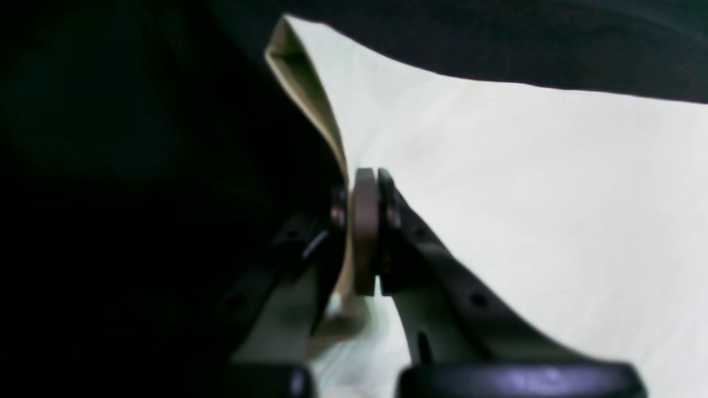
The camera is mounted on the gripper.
* **sensor-to-surface at (x=74, y=133) distance:** 165 mm
* **estimated depth of the surface at (x=92, y=103):** 169 mm
* **the surface at (x=159, y=50) distance from lens:** 179 mm
* **the surface at (x=159, y=25) distance to camera:** 180 mm
* **camera range to the surface at (x=104, y=71):** 172 mm
